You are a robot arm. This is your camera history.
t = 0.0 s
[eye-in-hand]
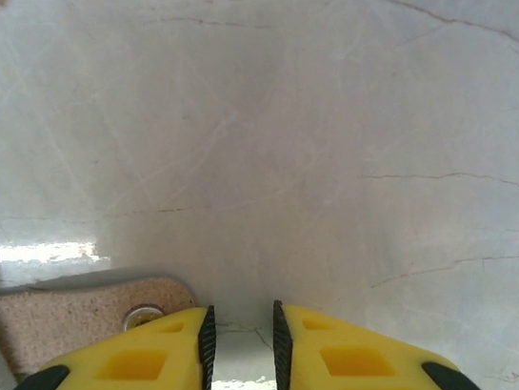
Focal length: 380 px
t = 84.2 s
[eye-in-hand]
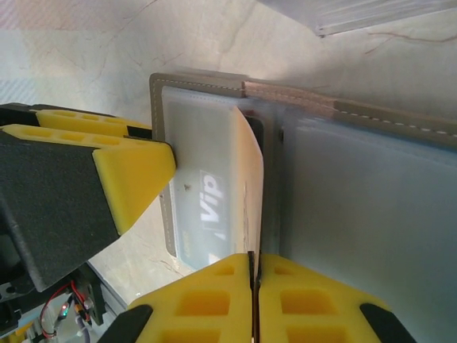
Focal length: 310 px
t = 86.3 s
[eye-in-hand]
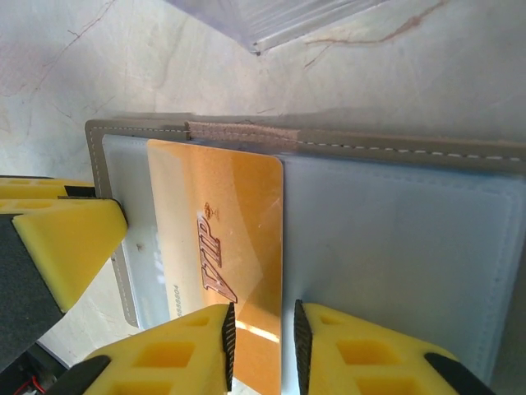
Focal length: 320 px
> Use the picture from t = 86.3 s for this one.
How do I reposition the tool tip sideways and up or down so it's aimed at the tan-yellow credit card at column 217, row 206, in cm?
That's 1.4 cm to the left and 2.6 cm up.
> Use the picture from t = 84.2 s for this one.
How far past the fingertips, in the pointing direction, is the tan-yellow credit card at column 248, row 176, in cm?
Approximately 3.0 cm.
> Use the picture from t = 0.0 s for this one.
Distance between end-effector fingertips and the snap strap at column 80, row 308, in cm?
Distance is 3.9 cm.
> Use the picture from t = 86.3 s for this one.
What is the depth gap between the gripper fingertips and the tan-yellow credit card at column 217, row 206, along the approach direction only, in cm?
I'd say 2.0 cm.
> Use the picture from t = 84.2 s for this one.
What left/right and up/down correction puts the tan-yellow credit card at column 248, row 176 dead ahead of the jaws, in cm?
Shift 0.2 cm to the left and 1.5 cm up.
